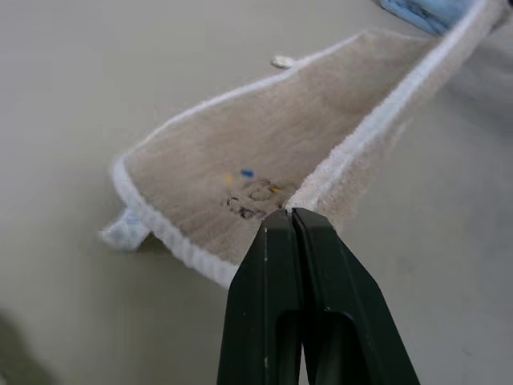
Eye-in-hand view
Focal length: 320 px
What's the actual width across the small white loop tag seen at (124, 231)? Tell me briefly.
The real width of the small white loop tag seen at (124, 231) is roughly 26 millimetres.

